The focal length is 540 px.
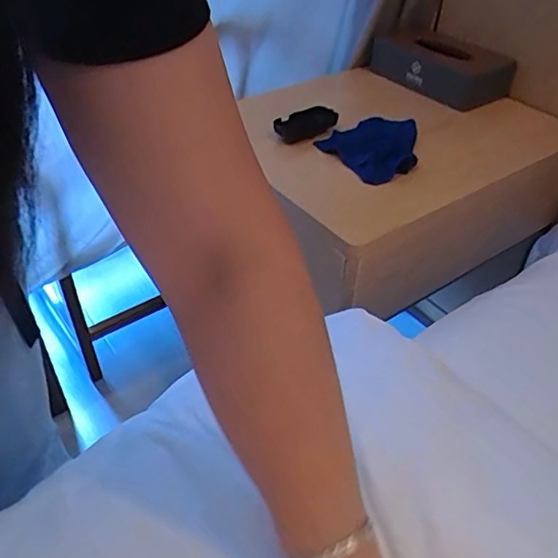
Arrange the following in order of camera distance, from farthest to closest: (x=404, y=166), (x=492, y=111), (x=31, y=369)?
(x=492, y=111) > (x=404, y=166) > (x=31, y=369)

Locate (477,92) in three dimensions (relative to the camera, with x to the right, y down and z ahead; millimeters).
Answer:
(346, -325, 945)

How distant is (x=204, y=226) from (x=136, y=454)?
26.4cm

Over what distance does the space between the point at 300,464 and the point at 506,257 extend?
936mm

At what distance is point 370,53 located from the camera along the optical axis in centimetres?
108.8

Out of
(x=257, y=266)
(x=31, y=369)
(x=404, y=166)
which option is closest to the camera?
(x=257, y=266)

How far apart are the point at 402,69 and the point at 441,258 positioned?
0.410m

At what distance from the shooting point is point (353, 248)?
677 millimetres

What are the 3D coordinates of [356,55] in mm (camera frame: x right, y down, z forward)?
(157, -450, 1094)

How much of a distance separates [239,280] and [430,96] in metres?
0.821

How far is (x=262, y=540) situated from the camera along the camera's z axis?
0.372 meters

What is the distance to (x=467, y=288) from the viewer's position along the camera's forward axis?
1233mm

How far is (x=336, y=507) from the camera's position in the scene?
0.995 ft

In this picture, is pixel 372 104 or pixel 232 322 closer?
pixel 232 322

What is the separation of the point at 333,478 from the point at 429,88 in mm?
857

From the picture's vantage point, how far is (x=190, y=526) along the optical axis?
397mm

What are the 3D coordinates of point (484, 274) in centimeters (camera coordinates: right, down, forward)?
(44.5, -0.9, 117.2)

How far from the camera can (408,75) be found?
102.3cm

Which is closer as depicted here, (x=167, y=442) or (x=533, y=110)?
(x=167, y=442)

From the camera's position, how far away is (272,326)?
0.953 ft

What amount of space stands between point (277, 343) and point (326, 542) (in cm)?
11.4

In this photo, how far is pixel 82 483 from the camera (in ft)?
1.443

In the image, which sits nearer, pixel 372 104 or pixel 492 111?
pixel 492 111
